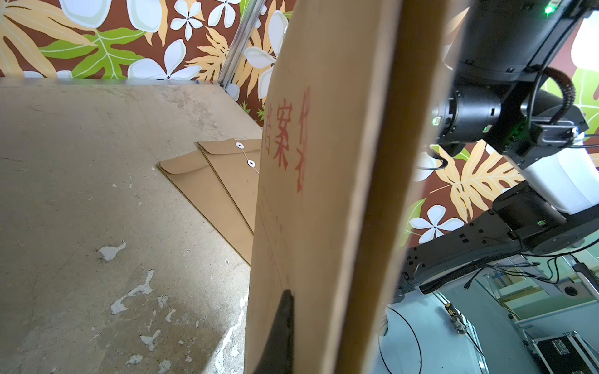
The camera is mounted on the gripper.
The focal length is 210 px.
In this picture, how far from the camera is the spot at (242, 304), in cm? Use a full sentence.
The spot at (242, 304) sits 36.3 cm from the camera.
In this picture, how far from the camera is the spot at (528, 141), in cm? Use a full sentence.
The spot at (528, 141) sits 18.4 cm from the camera.
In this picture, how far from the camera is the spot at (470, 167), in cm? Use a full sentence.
The spot at (470, 167) sits 59.6 cm from the camera.
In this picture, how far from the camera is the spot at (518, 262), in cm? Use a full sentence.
The spot at (518, 262) sits 60.7 cm from the camera.
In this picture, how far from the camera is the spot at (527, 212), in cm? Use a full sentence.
The spot at (527, 212) sits 35.5 cm from the camera.
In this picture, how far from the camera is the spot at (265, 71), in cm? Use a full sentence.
The spot at (265, 71) sits 76.1 cm from the camera.
